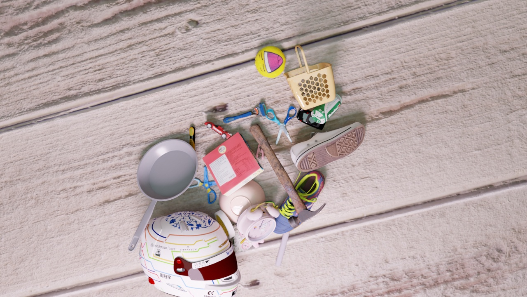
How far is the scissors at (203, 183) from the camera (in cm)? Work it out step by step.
Edges: (194, 178), (216, 197)
Physical size parallel to the image plane ≈ 9.4 cm
Size in the image = √((216 - 194)² + (197 - 178)²) = 29 px
Focal length ≈ 380 px
Depth = focal length × physical size / size in the image = 380 × 9.4 / 29 = 123.2 cm
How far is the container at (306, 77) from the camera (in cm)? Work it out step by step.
Edges: (300, 45), (301, 108)
Physical size parallel to the image plane ≈ 17.7 cm
Size in the image = √((301 - 300)² + (108 - 45)²) = 63 px
Depth = focal length × physical size / size in the image = 380 × 17.7 / 63 = 106.8 cm
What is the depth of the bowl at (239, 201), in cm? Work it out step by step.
Edges: (223, 211), (259, 184)
Physical size parallel to the image plane ≈ 14.2 cm
Size in the image = √((259 - 223)² + (211 - 184)²) = 45 px
Depth = focal length × physical size / size in the image = 380 × 14.2 / 45 = 119.9 cm
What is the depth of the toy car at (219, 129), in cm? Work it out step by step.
Edges: (206, 121), (229, 137)
Physical size parallel to the image plane ≈ 8.8 cm
Size in the image = √((229 - 206)² + (137 - 121)²) = 28 px
Depth = focal length × physical size / size in the image = 380 × 8.8 / 28 = 119.4 cm
